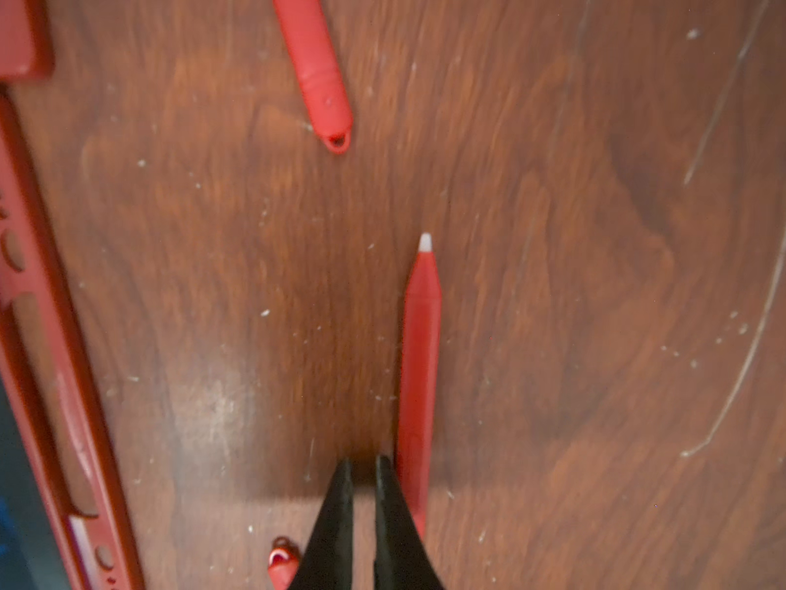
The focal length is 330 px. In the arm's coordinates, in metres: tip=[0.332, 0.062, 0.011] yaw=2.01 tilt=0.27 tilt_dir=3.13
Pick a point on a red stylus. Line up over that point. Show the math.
Red stylus: pixel (324, 107)
Spot straight below the gripper: (370, 478)
Gap right in the image: about -0.011 m
Gap up in the image: about 0.090 m
Image right, in the arm's axes = (cos(yaw), sin(yaw)) = (cos(2.01), sin(2.01)) = (-0.425, 0.905)
Image up, in the arm's axes = (-sin(yaw), cos(yaw)) = (-0.905, -0.425)
Move = gap right * image right + gap up * image up = -0.011 * (-0.425, 0.905) + 0.090 * (-0.905, -0.425) = (-0.077, -0.048) m
Target = tip + move = (0.332, 0.062) + (-0.077, -0.048) = (0.255, 0.014) m
Distance to move = sqrt((-0.077)^2 + (-0.048)^2) = 0.091 m
Lined up to begin with (within 0.02 m)? 0.091 >= 0.02, so no
